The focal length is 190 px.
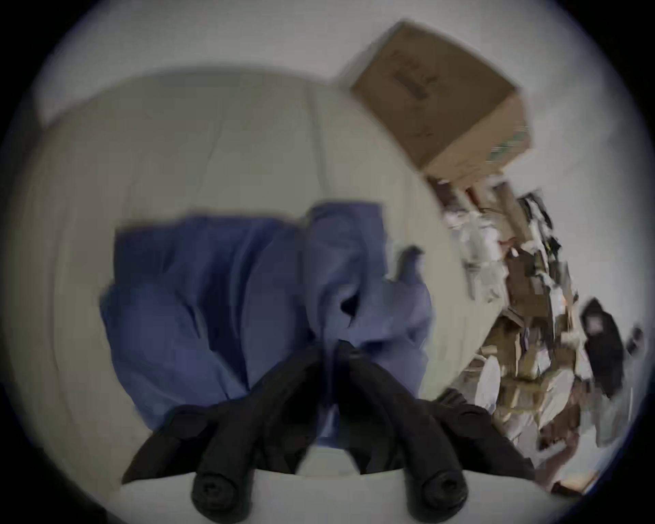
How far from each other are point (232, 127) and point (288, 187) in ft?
0.54

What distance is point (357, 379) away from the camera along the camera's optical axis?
69mm

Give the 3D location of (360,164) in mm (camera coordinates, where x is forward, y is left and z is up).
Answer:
(386, -72, 216)

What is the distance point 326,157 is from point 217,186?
0.705ft

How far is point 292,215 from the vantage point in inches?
10.43

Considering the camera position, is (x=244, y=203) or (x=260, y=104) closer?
(x=244, y=203)

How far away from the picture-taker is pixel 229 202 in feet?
0.74

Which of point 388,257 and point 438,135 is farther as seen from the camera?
point 438,135

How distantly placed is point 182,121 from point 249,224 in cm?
25.7

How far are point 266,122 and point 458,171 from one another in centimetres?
72.4

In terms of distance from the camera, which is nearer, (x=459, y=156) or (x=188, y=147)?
(x=188, y=147)

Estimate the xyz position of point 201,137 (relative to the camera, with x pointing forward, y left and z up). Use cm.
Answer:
(22.9, 20.6, 20.6)

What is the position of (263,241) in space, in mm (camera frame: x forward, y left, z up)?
(231, 80, 27)

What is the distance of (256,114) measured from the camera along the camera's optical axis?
0.975 ft

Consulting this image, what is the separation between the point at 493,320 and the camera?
1.808ft

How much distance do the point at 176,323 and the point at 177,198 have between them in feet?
0.51

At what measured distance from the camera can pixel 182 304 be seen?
0.17 m

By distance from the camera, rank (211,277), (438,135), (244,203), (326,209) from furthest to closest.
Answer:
(438,135) > (326,209) > (244,203) > (211,277)

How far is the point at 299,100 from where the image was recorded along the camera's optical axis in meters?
0.38

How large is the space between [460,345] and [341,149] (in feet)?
1.80

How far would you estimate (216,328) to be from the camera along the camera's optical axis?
0.584 feet

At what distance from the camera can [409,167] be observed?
51.2 centimetres

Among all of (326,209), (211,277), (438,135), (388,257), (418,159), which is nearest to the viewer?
(211,277)
